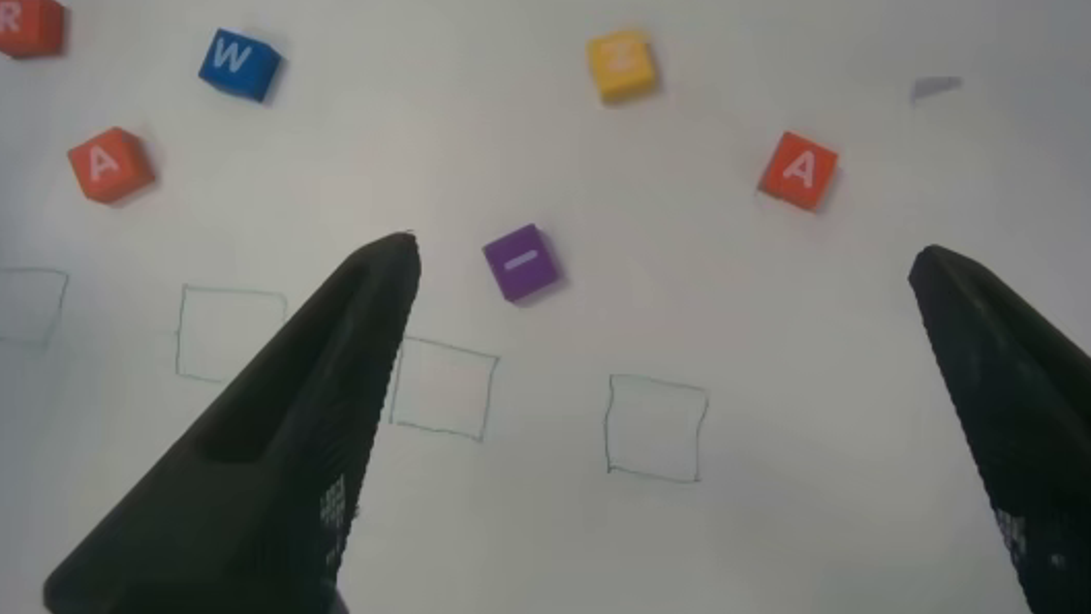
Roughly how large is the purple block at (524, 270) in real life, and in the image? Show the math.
Actual span ≈ 3.0 cm
Edges: (508, 237), (535, 290)
Apparent span = √((535 − 508)² + (290 − 237)²) = 59 px
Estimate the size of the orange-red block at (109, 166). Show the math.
Actual span ≈ 3.4 cm
Edges: (80, 181), (141, 151)
Apparent span = √((141 − 80)² + (181 − 151)²) = 68 px
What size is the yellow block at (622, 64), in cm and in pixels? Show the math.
Actual span ≈ 3.4 cm
Edges: (612, 34), (633, 96)
Apparent span = √((633 − 612)² + (96 − 34)²) = 65 px
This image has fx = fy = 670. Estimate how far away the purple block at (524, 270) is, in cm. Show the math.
Distance = focal length × actual span / apparent span = 670 × 3.0 / 59 = 34.1 cm
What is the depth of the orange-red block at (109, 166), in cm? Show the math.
Distance = focal length × actual span / apparent span = 670 × 3.4 / 68 = 33.5 cm
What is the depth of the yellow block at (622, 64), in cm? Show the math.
Distance = focal length × actual span / apparent span = 670 × 3.4 / 65 = 35.0 cm
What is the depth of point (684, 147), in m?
0.359
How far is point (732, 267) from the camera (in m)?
0.351
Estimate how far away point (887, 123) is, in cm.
35.7
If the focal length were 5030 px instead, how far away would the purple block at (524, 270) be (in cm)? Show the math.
Distance = focal length × actual span / apparent span = 5030 × 3.0 / 59 = 255.8 cm
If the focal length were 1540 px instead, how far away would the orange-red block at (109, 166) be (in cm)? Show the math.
Distance = focal length × actual span / apparent span = 1540 × 3.4 / 68 = 77.0 cm
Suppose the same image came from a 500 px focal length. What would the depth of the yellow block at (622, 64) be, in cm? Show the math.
Distance = focal length × actual span / apparent span = 500 × 3.4 / 65 = 26.2 cm
